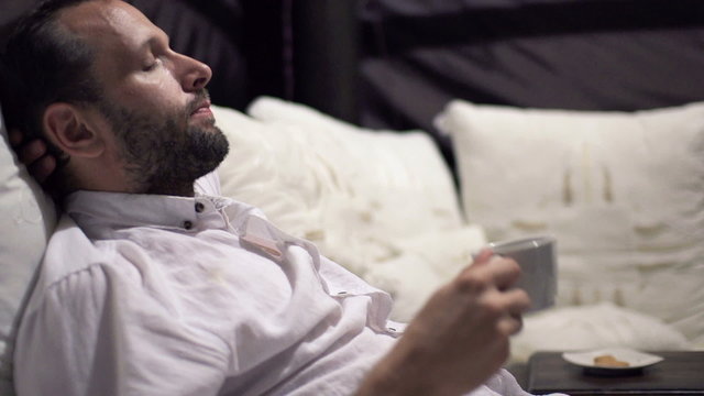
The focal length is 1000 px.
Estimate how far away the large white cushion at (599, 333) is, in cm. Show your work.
Opposite edges: (511, 345), (681, 333)
True size: about 35.9 cm
Size in pixels = sqrt((681 - 511)^2 + (345 - 333)^2) = 170 px
Depth = focal length * true size / size in pixels = 1000 * 35.9 / 170 = 211.2 cm
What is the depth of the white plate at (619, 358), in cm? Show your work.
Opposite edges: (563, 358), (663, 358)
True size: about 16.8 cm
Size in pixels = 663 - 563 = 100 px
Depth = focal length * true size / size in pixels = 1000 * 16.8 / 100 = 168.0 cm
